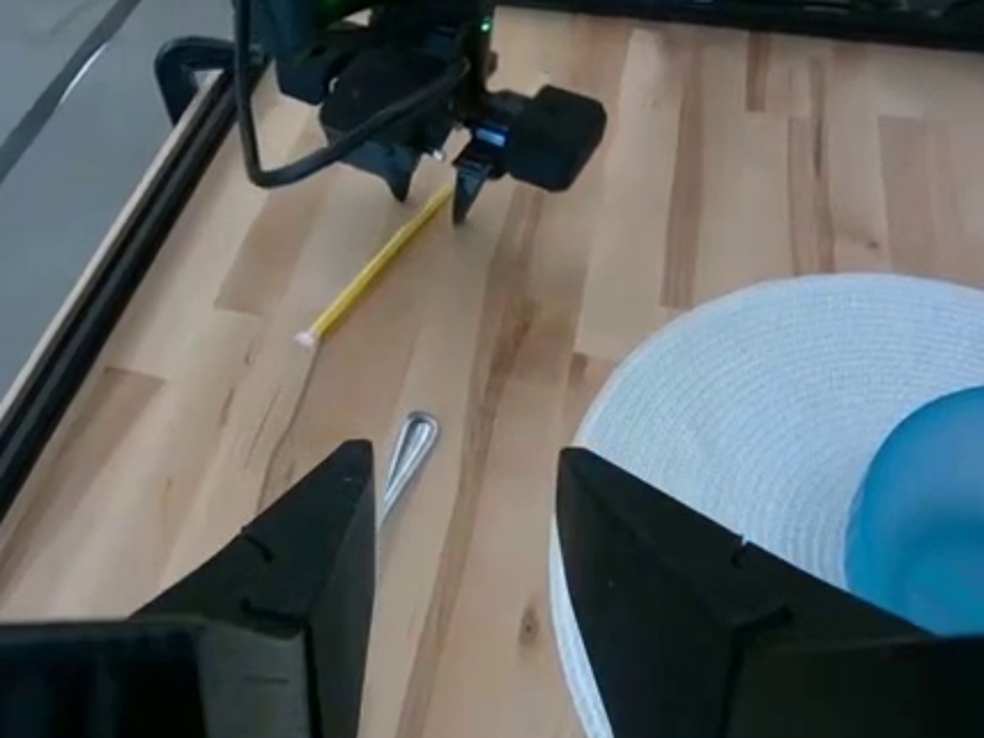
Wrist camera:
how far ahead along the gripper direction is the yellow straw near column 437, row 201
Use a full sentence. The along-axis distance from the fingertips to the yellow straw near column 437, row 201 works out to 0.397 m.
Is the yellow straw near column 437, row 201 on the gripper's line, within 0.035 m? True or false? true
